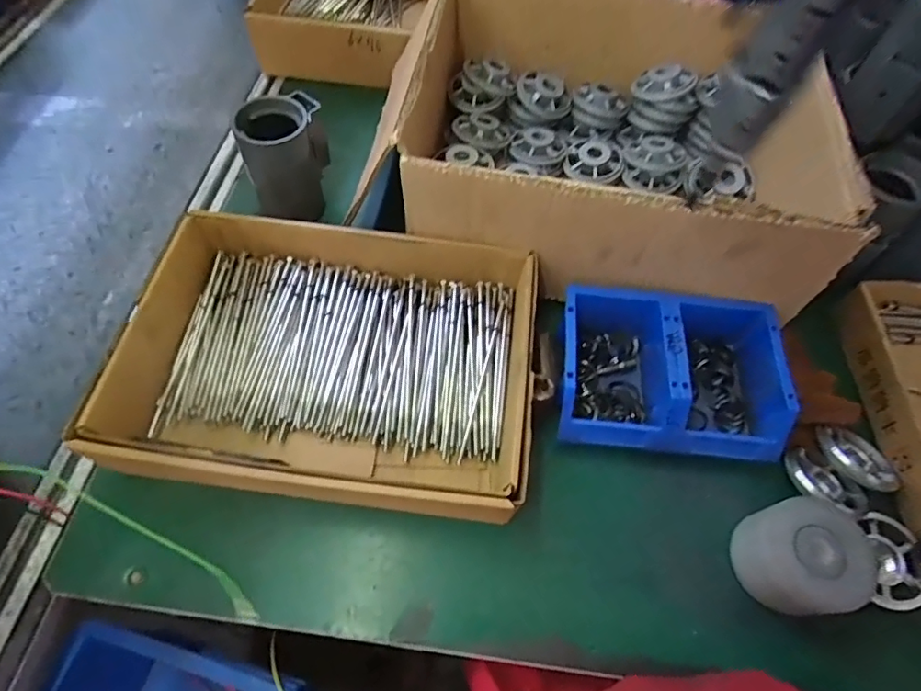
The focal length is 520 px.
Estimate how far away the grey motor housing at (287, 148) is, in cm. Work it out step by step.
Endpoints: (296, 90), (295, 220)
Physical size: about 15.7 cm
Size in the image = sqrt((296 - 295)^2 + (220 - 90)^2) = 130 px
Distance from the camera = focal length * physical size / size in the image = 520 * 15.7 / 130 = 62.8 cm
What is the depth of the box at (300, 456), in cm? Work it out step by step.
Endpoints: (79, 408), (529, 468)
Physical size: about 45.4 cm
Size in the image = sqrt((529 - 79)^2 + (468 - 408)^2) = 454 px
Distance from the camera = focal length * physical size / size in the image = 520 * 45.4 / 454 = 52.0 cm
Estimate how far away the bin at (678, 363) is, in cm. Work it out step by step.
Endpoints: (562, 375), (798, 396)
Physical size: about 24.3 cm
Size in the image = sqrt((798 - 562)^2 + (396 - 375)^2) = 237 px
Distance from the camera = focal length * physical size / size in the image = 520 * 24.3 / 237 = 53.3 cm
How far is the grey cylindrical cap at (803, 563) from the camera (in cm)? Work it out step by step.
Endpoints: (729, 555), (875, 555)
Physical size: about 12.5 cm
Size in the image = 875 - 729 = 146 px
Distance from the camera = focal length * physical size / size in the image = 520 * 12.5 / 146 = 44.5 cm
